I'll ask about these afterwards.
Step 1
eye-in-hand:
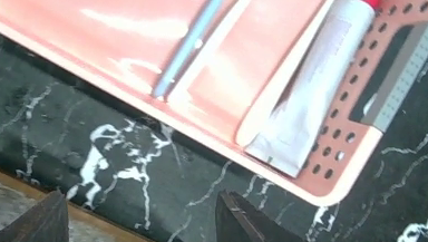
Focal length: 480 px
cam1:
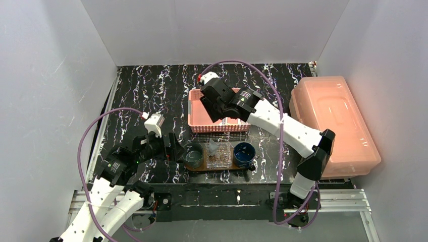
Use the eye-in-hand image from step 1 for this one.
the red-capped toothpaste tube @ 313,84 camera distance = 38.3 cm
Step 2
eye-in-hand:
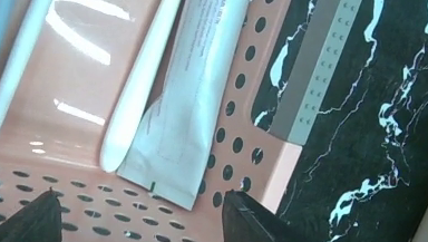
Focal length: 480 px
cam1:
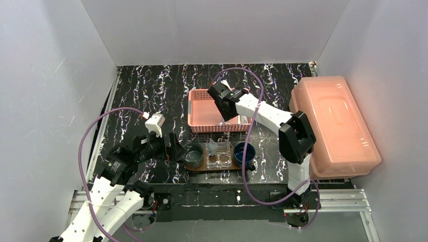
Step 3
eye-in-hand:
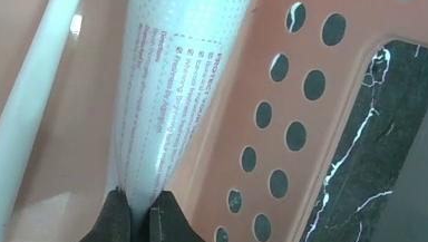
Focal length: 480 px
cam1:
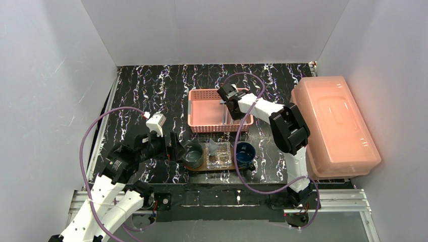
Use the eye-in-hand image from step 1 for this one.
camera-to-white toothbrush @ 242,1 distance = 38.1 cm
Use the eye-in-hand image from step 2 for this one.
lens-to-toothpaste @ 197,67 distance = 24.4 cm
